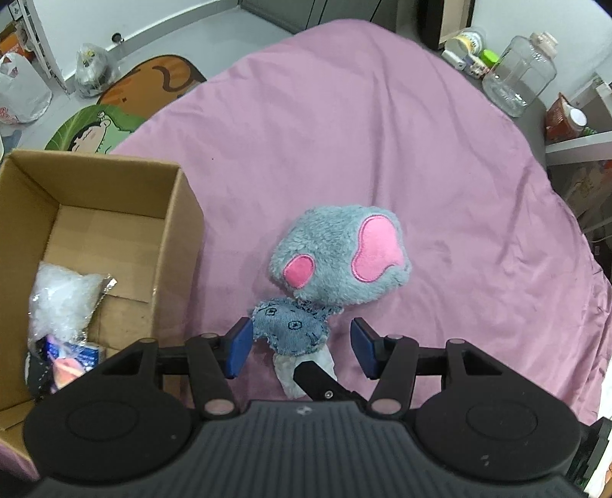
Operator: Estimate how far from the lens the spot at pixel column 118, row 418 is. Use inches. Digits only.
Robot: 1.9
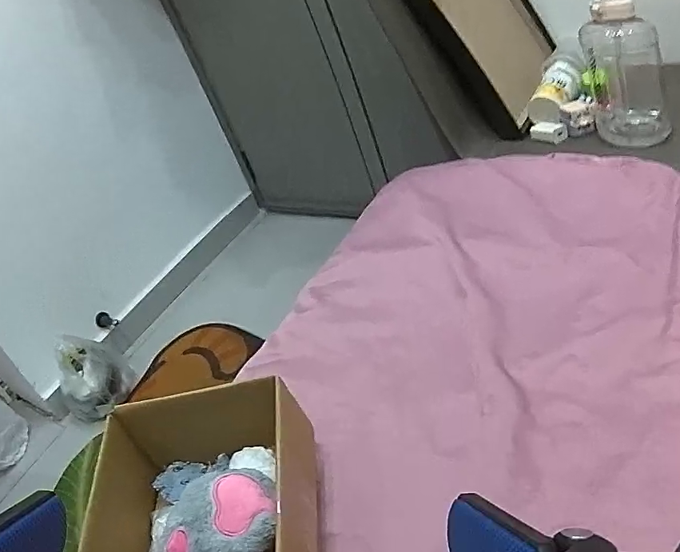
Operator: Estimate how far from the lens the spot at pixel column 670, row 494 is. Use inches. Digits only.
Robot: 13.6
